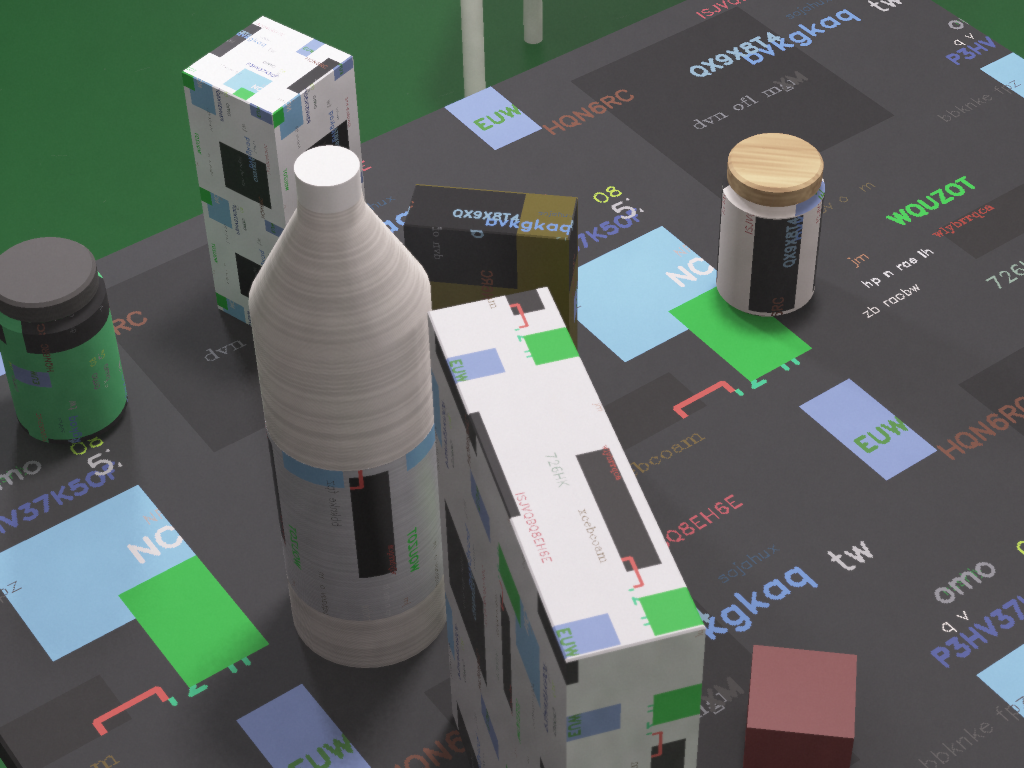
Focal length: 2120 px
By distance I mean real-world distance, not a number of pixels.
straight-line distance the spot at (275, 78) to the spot at (252, 278) = 0.5 feet
straight-line distance the block seen at (800, 709) to the bottle seen at (350, 422) = 0.9 feet
straight-line distance the spot at (361, 623) to the jar seen at (59, 342) = 0.8 feet
straight-line distance the box seen at (552, 557) to the spot at (842, 23) = 2.8 feet
straight-line distance the spot at (111, 361) to the spot at (186, 436) = 0.2 feet
closer to viewer the bottle seen at (350, 422) vs the spot at (275, 78) = the bottle seen at (350, 422)
